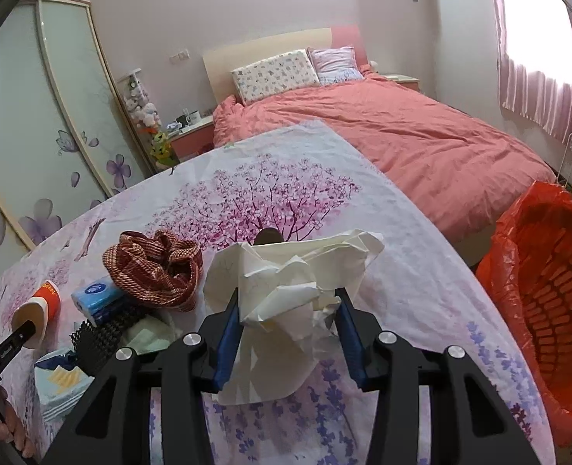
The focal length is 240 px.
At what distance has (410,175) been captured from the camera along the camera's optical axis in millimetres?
615

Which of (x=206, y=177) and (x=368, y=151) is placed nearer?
(x=206, y=177)

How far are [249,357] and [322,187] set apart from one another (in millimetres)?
180

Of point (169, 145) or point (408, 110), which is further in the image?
point (169, 145)

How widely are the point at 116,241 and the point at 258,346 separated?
27.2 centimetres

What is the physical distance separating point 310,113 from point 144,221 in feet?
3.94

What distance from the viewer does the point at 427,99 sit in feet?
3.77

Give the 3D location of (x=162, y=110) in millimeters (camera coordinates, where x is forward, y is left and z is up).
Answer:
(1777, 1141, 1114)

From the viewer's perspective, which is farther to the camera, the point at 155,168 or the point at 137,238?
the point at 155,168

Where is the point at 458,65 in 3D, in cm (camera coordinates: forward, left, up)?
(160.9, -188.3, 184.6)

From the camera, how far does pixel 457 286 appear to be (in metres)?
0.13

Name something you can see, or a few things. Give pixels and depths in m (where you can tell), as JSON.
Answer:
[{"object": "crumpled white paper", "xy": [288, 291], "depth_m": 0.096}, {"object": "floral sheet", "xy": [292, 198], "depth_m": 0.234}, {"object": "blue tissue pack", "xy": [94, 295], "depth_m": 0.130}, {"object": "red woven cloth", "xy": [156, 272], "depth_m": 0.134}, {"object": "orange bag", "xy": [555, 291]}]

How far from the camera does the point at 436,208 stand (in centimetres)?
51.4

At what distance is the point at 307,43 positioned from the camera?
5.297 ft

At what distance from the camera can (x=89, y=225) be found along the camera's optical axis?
0.33 m

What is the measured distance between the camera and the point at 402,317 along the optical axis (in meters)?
0.13

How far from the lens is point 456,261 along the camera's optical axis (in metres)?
0.14

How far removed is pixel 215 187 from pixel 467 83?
2.92m
